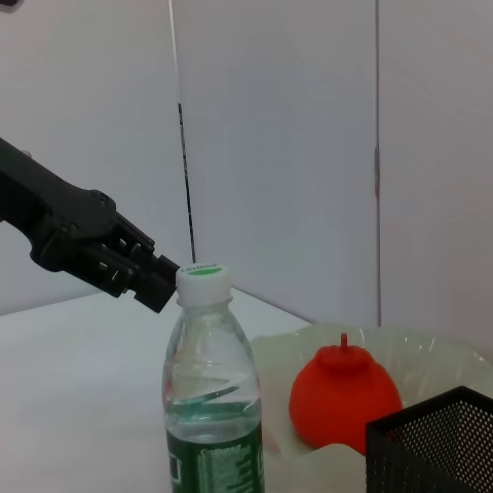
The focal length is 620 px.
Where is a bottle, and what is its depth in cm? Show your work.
Position in the image: (212, 400)
Edge pixels: (162, 382), (256, 377)
Size in the image = √((256 - 162)² + (382 - 377)²) = 94 px
Actual size ≈ 5.6 cm
Depth = focal length × actual size / size in the image = 620 × 5.6 / 94 = 36.9 cm
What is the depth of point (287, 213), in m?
0.741
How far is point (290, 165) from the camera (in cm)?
71.7
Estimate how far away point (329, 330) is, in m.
0.573
